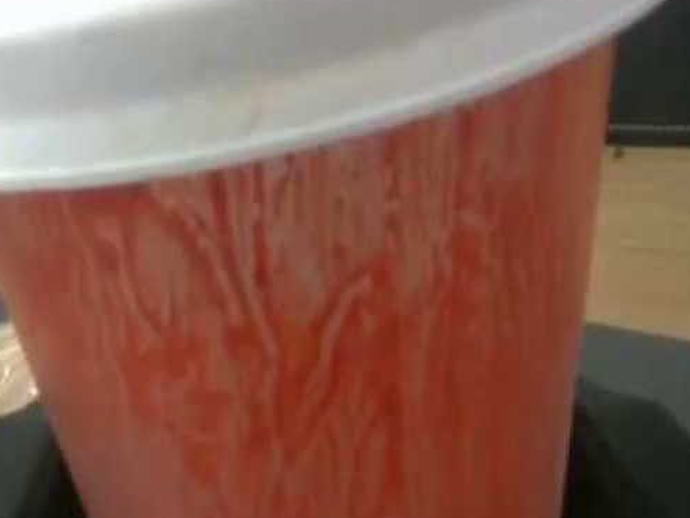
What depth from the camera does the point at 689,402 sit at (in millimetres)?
283

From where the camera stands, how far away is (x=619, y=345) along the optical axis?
31.3 cm

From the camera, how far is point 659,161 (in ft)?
1.407

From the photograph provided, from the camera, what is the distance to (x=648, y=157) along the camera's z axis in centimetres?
43.7

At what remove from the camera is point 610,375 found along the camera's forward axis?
300 mm

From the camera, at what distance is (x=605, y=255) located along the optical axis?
1.205 ft
